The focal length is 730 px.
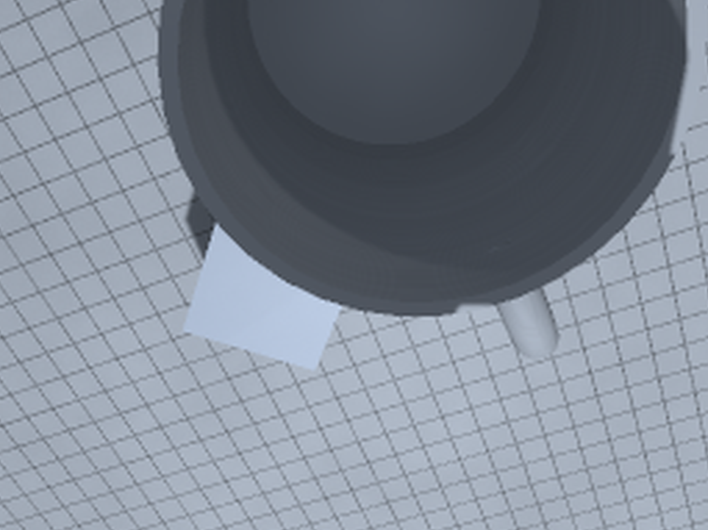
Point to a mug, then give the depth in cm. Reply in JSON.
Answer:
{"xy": [434, 40], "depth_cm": 19.5}

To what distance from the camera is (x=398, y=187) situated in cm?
17.8

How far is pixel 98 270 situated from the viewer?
0.753 ft

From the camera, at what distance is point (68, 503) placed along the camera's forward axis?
275mm

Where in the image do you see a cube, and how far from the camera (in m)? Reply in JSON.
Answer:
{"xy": [256, 309], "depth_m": 0.193}

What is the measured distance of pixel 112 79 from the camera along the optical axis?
0.202 m

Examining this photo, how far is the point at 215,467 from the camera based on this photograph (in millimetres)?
268
